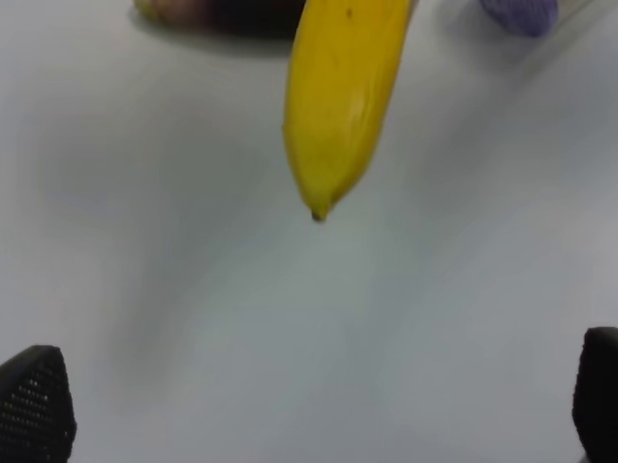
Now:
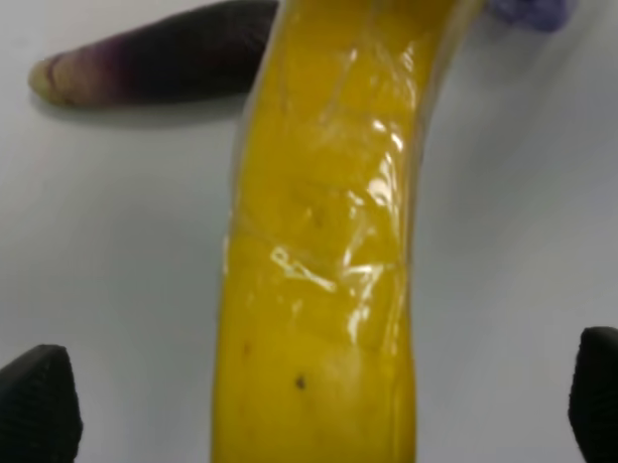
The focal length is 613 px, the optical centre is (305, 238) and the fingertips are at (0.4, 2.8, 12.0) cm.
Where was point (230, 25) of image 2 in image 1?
out of view
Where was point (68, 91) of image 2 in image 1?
[164, 6]
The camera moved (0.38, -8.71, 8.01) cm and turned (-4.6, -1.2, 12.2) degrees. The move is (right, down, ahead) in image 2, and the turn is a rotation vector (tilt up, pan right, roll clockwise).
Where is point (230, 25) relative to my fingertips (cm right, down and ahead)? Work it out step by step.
Match in image 1: out of view, so can't triangulate
Depth by eye ≈ 29.1 cm
Right of the camera = (x - centre x) × depth / focal length = (230 - 305) × 29.1 / 613 = -3.6 cm
Down from the camera = (y - centre y) × depth / focal length = (25 - 238) × 29.1 / 613 = -10.1 cm
Offset = (right, down, depth) - fingertips = (-3.6, -10.1, 29.1) - (0.4, 2.8, 12.0) = (-4.0, -12.9, 17.1) cm
Between the fingers? no
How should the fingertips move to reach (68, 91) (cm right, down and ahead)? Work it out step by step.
Match in image 1: (164, 6)
Lens distortion: small
Corrected for the turn = (164, 6) rotated by (4.6, 1.2, -12.2) degrees = (121, -15)
Shift in y = -15 - 91 = -106 px
Pixels from centre = -15 - 238 = -253 px
Depth = (focal length × move down - pixels from centre × move ahead) / shift = (613 × (-8.71) - (-253) × 8.01) / (-106) = (-5339.23 - (-2026.53)) / (-106) = -3312.7 / (-106) = 31.3 cm
Right of the camera ≈ -11.9 cm
Down from the camera ≈ -7.4 cm
Offset = (right, down, depth) - fingertips = (-11.9, -7.4, 31.3) - (0.4, 2.8, 12.0) = (-12.3, -10.2, 19.3) cm
Between the fingers? no
